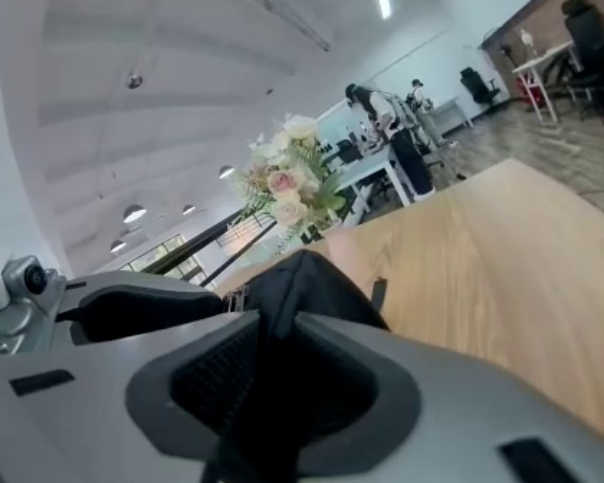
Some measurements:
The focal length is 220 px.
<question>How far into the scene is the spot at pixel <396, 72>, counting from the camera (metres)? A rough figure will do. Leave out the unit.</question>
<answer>4.1</answer>
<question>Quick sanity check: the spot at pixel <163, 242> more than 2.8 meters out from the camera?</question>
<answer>yes</answer>
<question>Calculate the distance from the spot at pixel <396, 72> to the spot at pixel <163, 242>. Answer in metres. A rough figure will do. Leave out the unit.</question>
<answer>8.5</answer>
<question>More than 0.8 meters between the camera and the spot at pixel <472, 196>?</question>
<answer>no</answer>
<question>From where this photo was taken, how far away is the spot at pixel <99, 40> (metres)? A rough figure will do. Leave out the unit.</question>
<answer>1.2</answer>
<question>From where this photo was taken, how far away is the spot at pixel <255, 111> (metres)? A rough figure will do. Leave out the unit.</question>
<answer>5.8</answer>
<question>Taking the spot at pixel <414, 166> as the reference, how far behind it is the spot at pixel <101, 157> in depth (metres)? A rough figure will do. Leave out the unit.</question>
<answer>0.8</answer>
